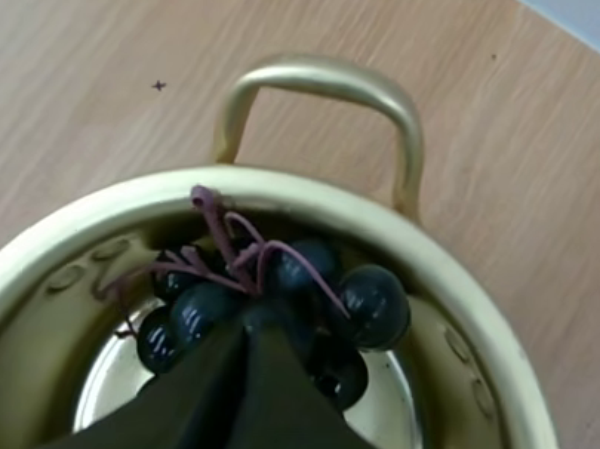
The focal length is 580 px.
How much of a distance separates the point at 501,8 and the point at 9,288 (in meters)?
0.20

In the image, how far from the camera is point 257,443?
68mm

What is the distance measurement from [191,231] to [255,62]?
3.76 inches

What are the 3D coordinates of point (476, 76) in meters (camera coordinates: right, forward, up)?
(0.071, 0.225, 0.059)

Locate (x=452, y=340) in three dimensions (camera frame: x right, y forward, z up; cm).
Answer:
(4.1, 15.7, -3.1)

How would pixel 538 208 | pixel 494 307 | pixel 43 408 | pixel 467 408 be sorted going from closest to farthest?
pixel 494 307 → pixel 467 408 → pixel 43 408 → pixel 538 208

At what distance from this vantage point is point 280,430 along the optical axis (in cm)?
7.2

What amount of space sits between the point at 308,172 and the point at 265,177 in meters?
0.07

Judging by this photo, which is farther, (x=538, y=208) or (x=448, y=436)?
(x=538, y=208)

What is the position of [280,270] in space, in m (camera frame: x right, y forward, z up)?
(-0.005, 0.141, -0.011)

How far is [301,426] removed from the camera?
74 millimetres

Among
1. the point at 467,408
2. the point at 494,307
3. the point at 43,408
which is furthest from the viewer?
the point at 43,408

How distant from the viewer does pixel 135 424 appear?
0.07 m

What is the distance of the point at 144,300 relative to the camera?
0.645 feet

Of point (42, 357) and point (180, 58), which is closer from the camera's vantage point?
point (42, 357)

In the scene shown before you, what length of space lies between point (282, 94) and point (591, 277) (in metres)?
0.14

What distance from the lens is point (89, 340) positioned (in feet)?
0.65

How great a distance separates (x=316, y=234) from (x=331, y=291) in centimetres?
2.0

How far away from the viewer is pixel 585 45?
0.23 metres

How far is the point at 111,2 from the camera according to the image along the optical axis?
0.763 feet

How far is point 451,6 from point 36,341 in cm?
19.4

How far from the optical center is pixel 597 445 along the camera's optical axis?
20.6 centimetres

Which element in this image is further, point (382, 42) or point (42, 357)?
point (382, 42)
